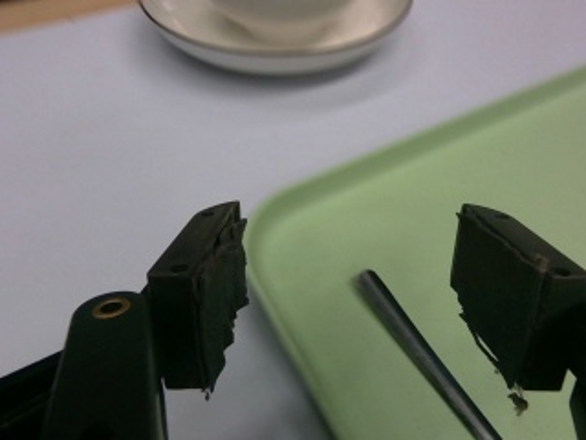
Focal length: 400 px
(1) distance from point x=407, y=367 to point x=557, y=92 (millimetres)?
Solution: 203 millimetres.
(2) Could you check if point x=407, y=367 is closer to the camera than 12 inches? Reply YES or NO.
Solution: YES.
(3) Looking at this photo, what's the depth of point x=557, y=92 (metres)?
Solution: 0.237 metres.
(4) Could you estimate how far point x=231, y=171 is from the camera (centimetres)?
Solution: 20.8 centimetres.
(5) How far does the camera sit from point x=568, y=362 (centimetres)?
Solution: 7.2 centimetres.
